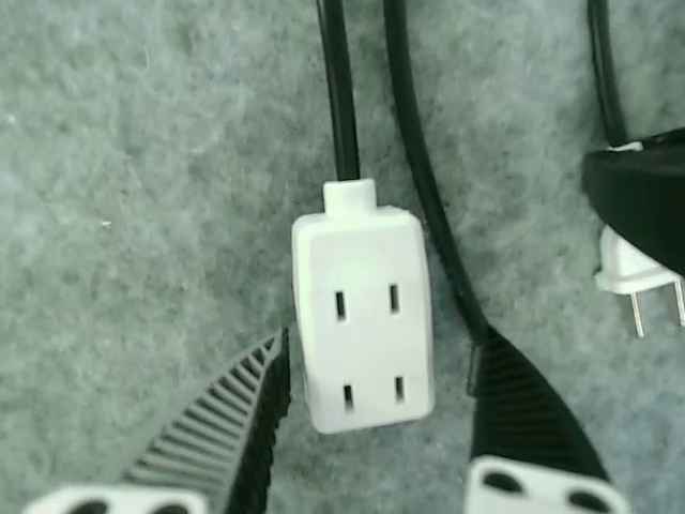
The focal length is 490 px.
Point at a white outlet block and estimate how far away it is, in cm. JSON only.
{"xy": [364, 320], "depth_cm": 10.7}
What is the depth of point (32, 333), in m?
0.122
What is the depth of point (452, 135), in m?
0.127
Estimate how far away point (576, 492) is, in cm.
7.1
